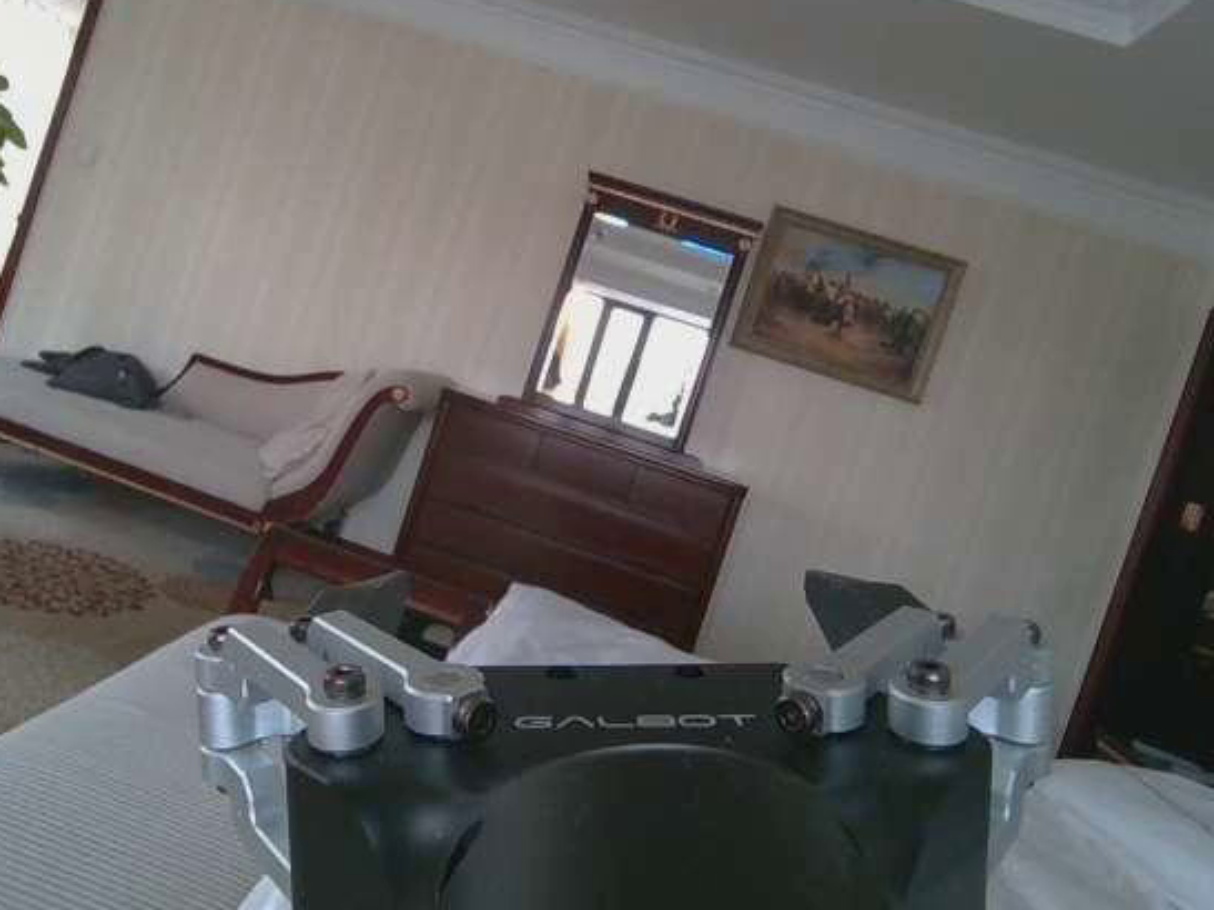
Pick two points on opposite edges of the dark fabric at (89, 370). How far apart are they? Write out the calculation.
Physical size ≈ 46.0 cm
Edge pixels: (40, 357), (156, 389)
Size in the image = √((156 − 40)² + (389 − 357)²) = 120 px
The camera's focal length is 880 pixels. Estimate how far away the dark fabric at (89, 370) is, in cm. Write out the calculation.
Depth = focal length × physical size ÷ size in the image = 880 × 46.0 ÷ 120 = 337.3 cm
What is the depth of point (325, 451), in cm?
287.9
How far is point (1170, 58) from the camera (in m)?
2.456
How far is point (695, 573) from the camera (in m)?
3.022
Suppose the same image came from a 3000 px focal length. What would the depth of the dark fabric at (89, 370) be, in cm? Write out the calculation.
Depth = focal length × physical size ÷ size in the image = 3000 × 46.0 ÷ 120 = 1150.0 cm
